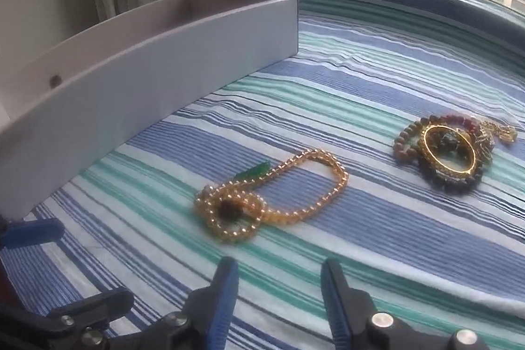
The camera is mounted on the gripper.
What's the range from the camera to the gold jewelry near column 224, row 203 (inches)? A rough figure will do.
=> Around 9 in
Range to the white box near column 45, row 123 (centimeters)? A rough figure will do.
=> Around 21 cm
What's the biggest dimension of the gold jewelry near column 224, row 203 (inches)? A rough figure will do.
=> Around 5 in
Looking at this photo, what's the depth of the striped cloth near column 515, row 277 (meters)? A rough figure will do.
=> Around 0.16 m
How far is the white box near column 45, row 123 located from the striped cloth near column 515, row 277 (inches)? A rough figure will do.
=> Around 17 in
